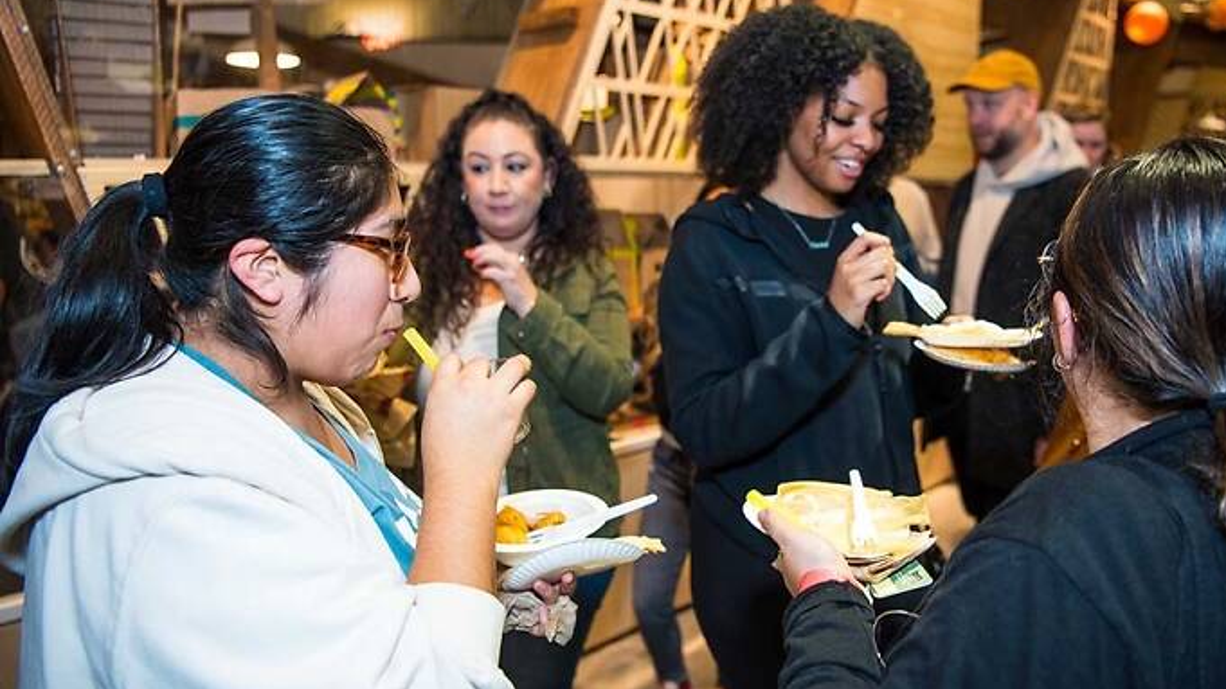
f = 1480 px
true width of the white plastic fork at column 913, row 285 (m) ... 0.022
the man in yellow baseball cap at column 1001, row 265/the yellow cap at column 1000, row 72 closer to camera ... man in yellow baseball cap
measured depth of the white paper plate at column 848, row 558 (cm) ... 157.8
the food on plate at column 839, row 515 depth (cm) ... 172.0
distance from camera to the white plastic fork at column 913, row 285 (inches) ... 81.8
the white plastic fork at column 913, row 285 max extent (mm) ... 180
